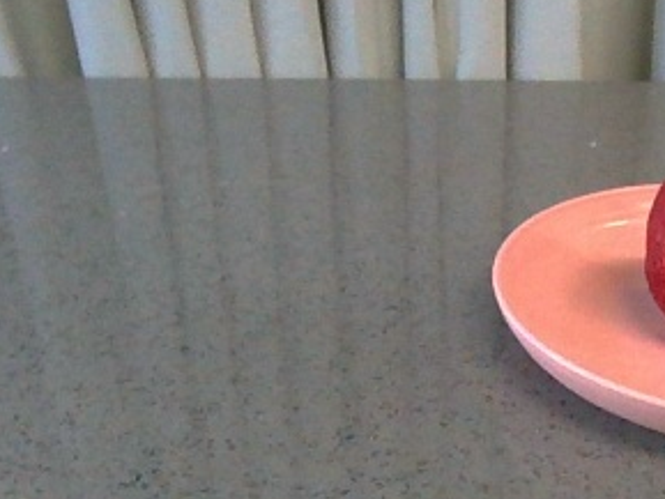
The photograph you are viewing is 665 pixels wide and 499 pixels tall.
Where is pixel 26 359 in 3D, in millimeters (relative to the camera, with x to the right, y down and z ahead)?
(-117, 44, 380)

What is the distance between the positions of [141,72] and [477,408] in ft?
1.75

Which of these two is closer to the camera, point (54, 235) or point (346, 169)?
point (54, 235)

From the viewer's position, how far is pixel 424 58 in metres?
0.73

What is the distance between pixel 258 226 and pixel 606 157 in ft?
0.73

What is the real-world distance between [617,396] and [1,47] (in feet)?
2.12

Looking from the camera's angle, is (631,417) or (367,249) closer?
(631,417)

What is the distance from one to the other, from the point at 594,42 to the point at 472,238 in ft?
1.11

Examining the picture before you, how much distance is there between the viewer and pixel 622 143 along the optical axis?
22.67 inches

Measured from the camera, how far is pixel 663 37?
0.71 meters

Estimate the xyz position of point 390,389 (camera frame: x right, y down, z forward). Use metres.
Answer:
(0.021, 0.051, 0.335)

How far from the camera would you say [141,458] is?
312mm

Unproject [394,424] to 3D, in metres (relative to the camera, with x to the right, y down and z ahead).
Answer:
(0.022, 0.060, 0.315)

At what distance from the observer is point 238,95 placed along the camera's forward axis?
2.306 ft

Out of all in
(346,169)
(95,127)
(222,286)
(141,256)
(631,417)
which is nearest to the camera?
(631,417)

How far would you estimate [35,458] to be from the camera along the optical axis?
31.8cm

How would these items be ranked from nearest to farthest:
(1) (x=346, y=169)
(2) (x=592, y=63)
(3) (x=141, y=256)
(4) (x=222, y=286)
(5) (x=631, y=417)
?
(5) (x=631, y=417) < (4) (x=222, y=286) < (3) (x=141, y=256) < (1) (x=346, y=169) < (2) (x=592, y=63)

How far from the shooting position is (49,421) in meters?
0.34

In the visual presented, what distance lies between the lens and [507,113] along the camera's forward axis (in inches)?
25.09

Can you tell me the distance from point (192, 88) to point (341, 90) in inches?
4.43

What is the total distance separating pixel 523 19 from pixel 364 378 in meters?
0.45

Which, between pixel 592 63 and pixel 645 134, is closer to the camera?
pixel 645 134

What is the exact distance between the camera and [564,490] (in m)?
0.27
